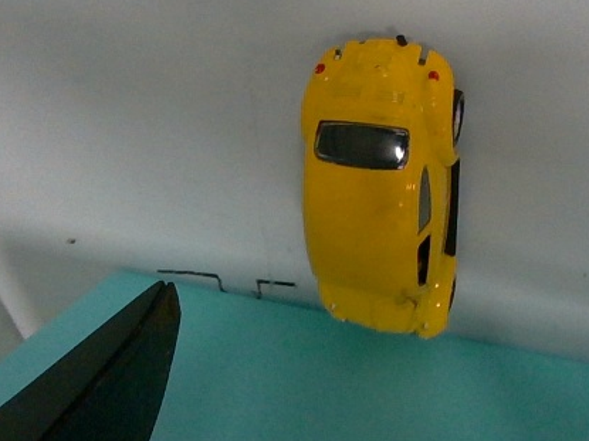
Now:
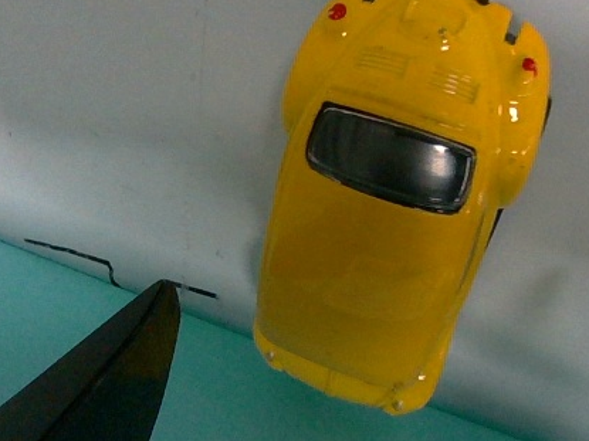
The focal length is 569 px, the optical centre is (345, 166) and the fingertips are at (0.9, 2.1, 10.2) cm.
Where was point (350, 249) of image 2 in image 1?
[352, 207]
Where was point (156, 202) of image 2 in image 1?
[241, 221]
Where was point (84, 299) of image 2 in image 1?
[199, 306]
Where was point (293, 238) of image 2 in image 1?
[319, 209]
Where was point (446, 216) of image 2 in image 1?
[399, 171]
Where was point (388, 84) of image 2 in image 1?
[352, 103]
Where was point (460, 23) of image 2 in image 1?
[388, 60]
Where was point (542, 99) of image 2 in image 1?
[448, 93]
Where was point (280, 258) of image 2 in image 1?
[313, 225]
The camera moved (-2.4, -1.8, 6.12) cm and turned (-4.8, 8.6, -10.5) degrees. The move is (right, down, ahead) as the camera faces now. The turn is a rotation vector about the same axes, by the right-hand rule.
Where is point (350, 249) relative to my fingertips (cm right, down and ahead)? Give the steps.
Same point in image 1: (352, 207)
Lens distortion: small
Corrected for the turn = (352, 207) rotated by (4.8, -8.6, 10.5) degrees = (263, 152)
Parallax in y = 152 − 249 = -97 px
Pixels from centre = 152 − 166 = -14 px
Depth = (focal length × move down − pixels from centre × move ahead) / parallax = (569 × (-1.8) − (-14) × 6.12) / (-97) = (-1024.2 − (-85.68)) / (-97) = -938.52 / (-97) = 9.7 cm
Right of the camera = (x − centre x) × depth / focal length = (350 − 345) × 9.7 / 569 = 0.1 cm
Down from the camera = (y − centre y) × depth / focal length = (249 − 166) × 9.7 / 569 = 1.4 cm
From the fingertips = (right, down, depth) − fingertips = (0.1, 1.4, 9.7) − (0.9, 2.1, 10.2) = (-0.8, -0.7, -0.5) cm
Between the fingers? yes
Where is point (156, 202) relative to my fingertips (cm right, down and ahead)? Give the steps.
Same point in image 1: (241, 221)
Lens distortion: small
Corrected for the turn = (241, 221) rotated by (4.8, -8.6, 10.5) degrees = (146, 146)
Parallax in y = 146 − 202 = -56 px
Pixels from centre = 146 − 166 = -20 px
Depth = (focal length × move down − pixels from centre × move ahead) / parallax = (569 × (-1.8) − (-20) × 6.12) / (-56) = (-1024.2 − (-122.4)) / (-56) = -901.8 / (-56) = 16.1 cm
Right of the camera = (x − centre x) × depth / focal length = (156 − 345) × 16.1 / 569 = -5.3 cm
Down from the camera = (y − centre y) × depth / focal length = (202 − 166) × 16.1 / 569 = 1.0 cm
From the fingertips = (right, down, depth) − fingertips = (-5.3, 1.0, 16.1) − (0.9, 2.1, 10.2) = (-6.2, -1.1, 5.9) cm
Between the fingers? no
